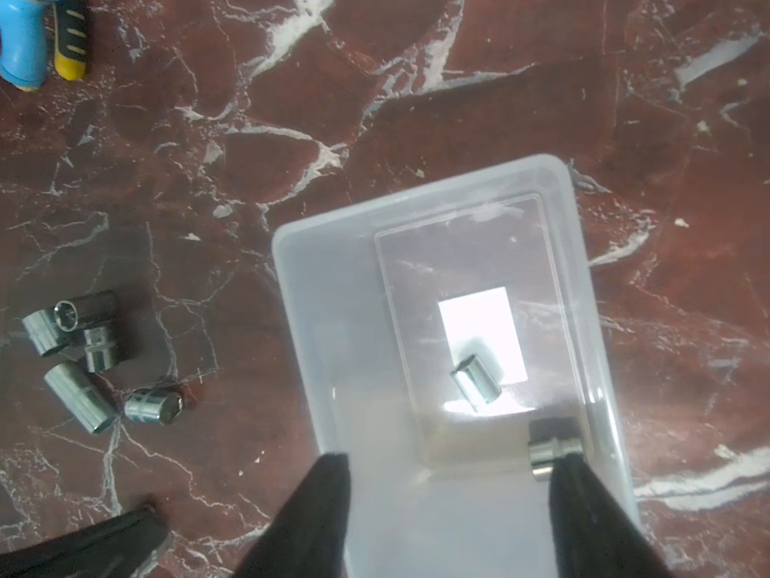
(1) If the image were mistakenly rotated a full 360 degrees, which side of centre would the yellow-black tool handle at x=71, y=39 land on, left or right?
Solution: left
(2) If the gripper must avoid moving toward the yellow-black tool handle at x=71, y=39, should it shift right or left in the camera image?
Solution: right
